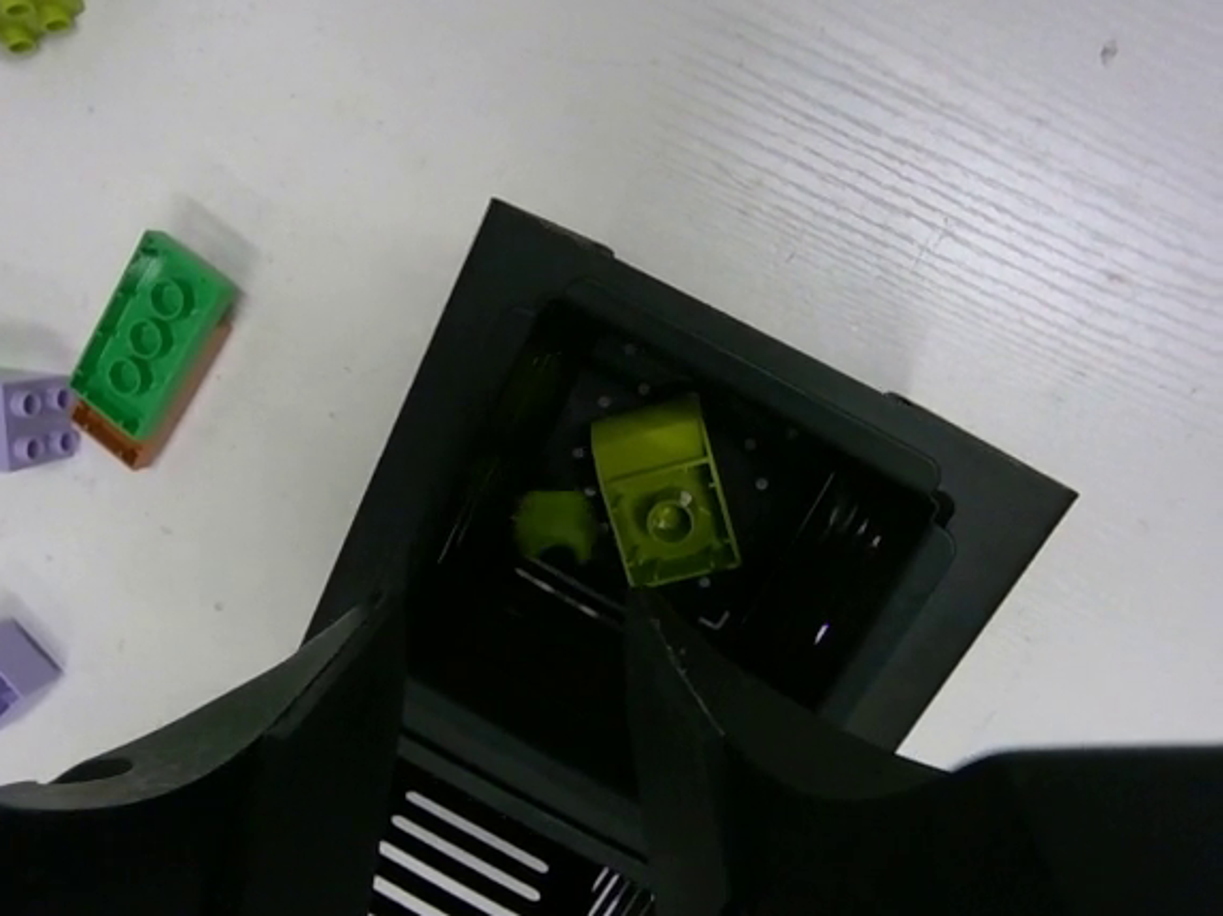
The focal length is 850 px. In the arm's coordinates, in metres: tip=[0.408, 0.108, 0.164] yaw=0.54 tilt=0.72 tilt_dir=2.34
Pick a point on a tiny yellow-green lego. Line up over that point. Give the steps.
Tiny yellow-green lego: at (11, 11)
Where the gripper would land: (592, 504)
Gap right in the picture ≈ -0.183 m
Gap up in the picture ≈ 0.150 m
Picture right, in the arm's axes = (cos(yaw), sin(yaw)) = (cos(0.54), sin(0.54)) = (0.858, 0.514)
Picture up, in the arm's axes = (-sin(yaw), cos(yaw)) = (-0.514, 0.858)
Move = gap right × picture right + gap up × picture up = -0.183 × (0.858, 0.514) + 0.150 × (-0.514, 0.858) = (-0.234, 0.035) m
Target = tip + move = (0.408, 0.108) + (-0.234, 0.035) = (0.174, 0.143) m
Length of the move = √((-0.234)² + 0.035²) = 0.237 m
Lined up already (within 0.02 m)? 0.237 ≥ 0.02, so no
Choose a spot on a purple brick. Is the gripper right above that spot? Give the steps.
Purple brick: at (1, 671)
Where the gripper would land: (592, 504)
Gap right in the picture ≈ -0.233 m
Gap up in the picture ≈ -0.075 m
Picture right, in the arm's axes = (cos(yaw), sin(yaw)) = (cos(0.54), sin(0.54)) = (0.858, 0.514)
Picture up, in the arm's axes = (-sin(yaw), cos(yaw)) = (-0.514, 0.858)
Move = gap right × picture right + gap up × picture up = -0.233 × (0.858, 0.514) + (-0.075) × (-0.514, 0.858) = (-0.161, -0.184) m
Target = tip + move = (0.408, 0.108) + (-0.161, -0.184) = (0.247, -0.076) m
Length of the move = √((-0.161)² + (-0.184)²) = 0.244 m
Lined up (within 0.02 m)? 0.244 ≥ 0.02, so no
